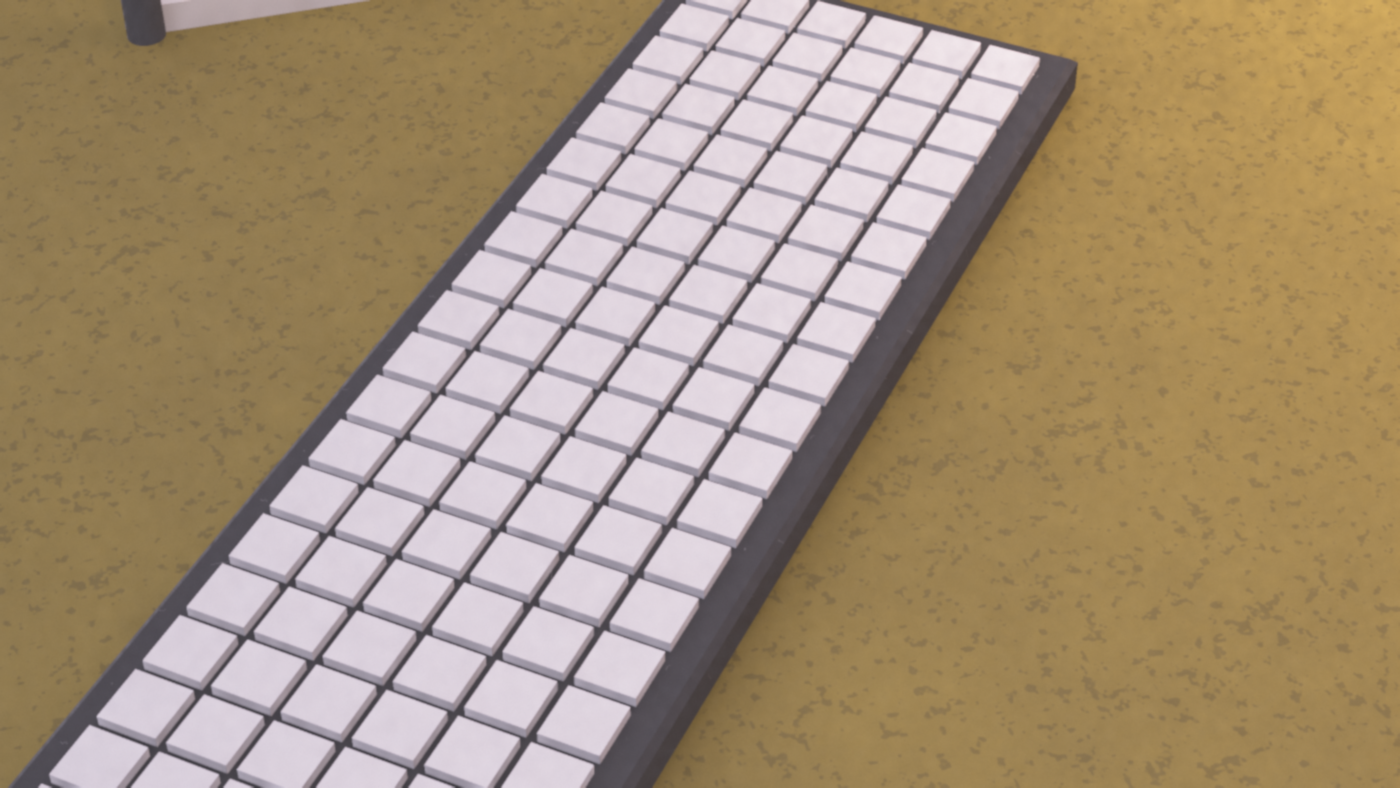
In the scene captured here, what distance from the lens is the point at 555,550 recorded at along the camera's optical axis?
2.166 ft

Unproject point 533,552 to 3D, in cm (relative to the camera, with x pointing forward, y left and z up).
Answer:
(66.0, 4.1, -3.9)

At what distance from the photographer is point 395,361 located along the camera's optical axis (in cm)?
71.2

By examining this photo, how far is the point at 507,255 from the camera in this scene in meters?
0.747

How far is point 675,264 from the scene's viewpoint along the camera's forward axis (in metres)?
0.741

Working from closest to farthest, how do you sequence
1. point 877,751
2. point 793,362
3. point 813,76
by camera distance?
point 877,751, point 793,362, point 813,76

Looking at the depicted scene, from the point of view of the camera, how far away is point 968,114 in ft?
2.604

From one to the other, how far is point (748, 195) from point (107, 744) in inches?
9.92

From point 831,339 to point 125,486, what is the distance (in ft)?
0.624

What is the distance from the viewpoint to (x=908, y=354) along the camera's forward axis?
730 mm

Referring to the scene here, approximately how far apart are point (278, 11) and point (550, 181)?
0.472 feet

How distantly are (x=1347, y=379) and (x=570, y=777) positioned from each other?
0.843 ft

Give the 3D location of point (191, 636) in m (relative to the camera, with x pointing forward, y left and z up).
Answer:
(0.639, 0.121, -0.058)

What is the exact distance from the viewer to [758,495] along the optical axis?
2.225 ft

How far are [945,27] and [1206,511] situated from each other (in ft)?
0.676

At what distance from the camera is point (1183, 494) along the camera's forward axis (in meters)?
0.698

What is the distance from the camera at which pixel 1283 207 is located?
78.7 centimetres

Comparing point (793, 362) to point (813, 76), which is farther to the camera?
point (813, 76)

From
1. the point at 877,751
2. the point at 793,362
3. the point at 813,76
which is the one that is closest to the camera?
the point at 877,751

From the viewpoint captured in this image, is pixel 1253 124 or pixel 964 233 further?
pixel 1253 124

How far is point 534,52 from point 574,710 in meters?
0.289

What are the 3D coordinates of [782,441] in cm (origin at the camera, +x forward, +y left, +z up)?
(69.0, -2.1, -1.2)

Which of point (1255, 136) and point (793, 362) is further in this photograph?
point (1255, 136)
